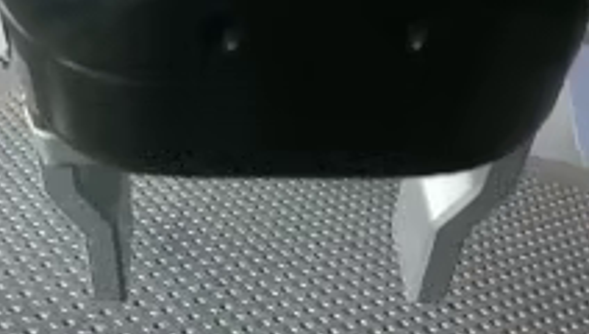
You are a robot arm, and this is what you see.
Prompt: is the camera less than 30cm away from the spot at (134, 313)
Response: no

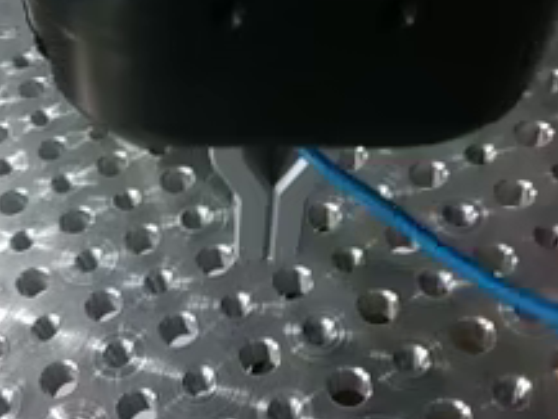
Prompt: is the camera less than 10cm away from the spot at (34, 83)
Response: no

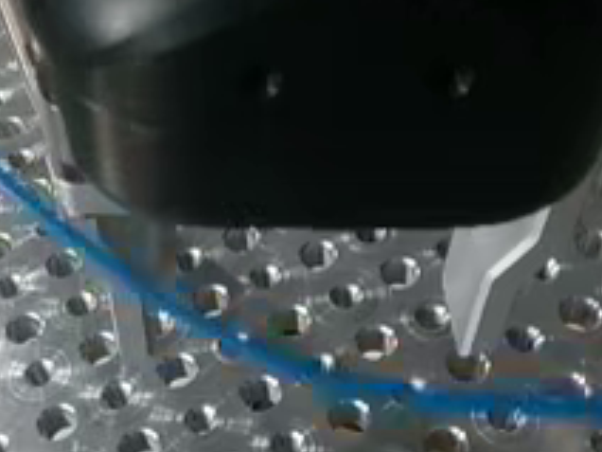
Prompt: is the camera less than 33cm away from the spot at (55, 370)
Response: yes

